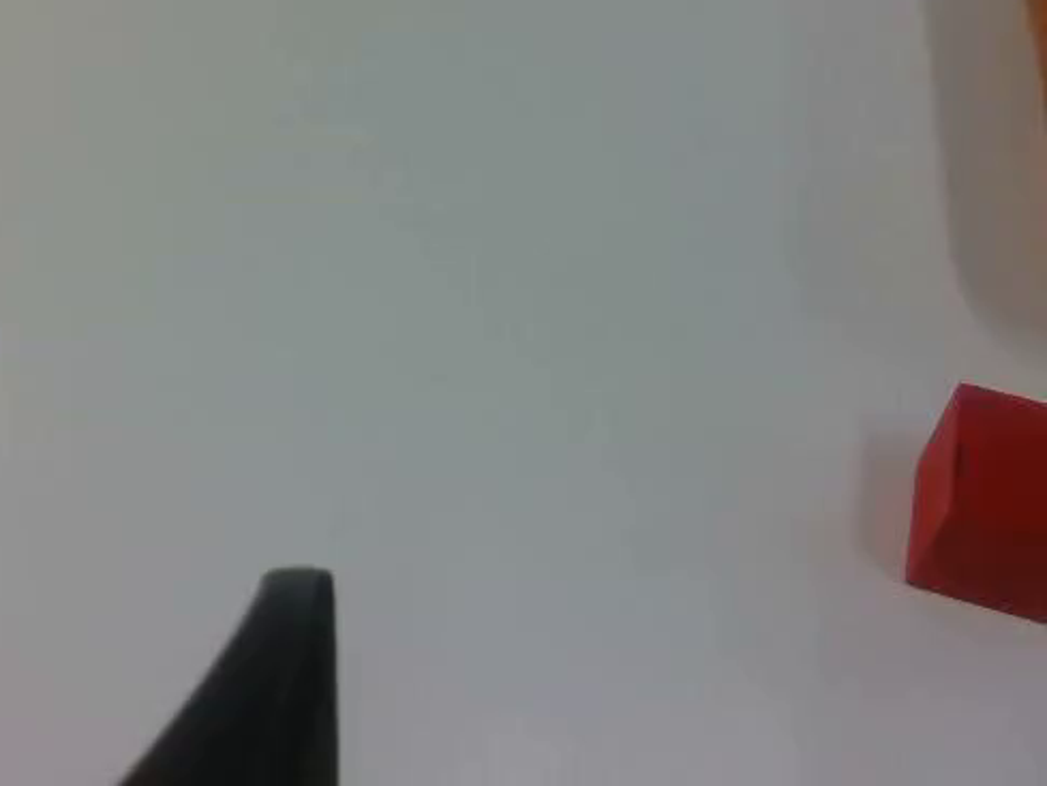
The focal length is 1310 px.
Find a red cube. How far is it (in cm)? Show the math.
Position in the image: (977, 534)
Edge pixels: (975, 602), (999, 393)
Apparent size = sqrt((999 - 975)^2 + (602 - 393)^2) = 210 px
Real size ≈ 6.6 cm
Depth = focal length * real size / apparent size = 1310 * 6.6 / 210 = 41.2 cm
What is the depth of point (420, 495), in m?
0.449
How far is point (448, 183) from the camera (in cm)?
54.2
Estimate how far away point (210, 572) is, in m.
0.431
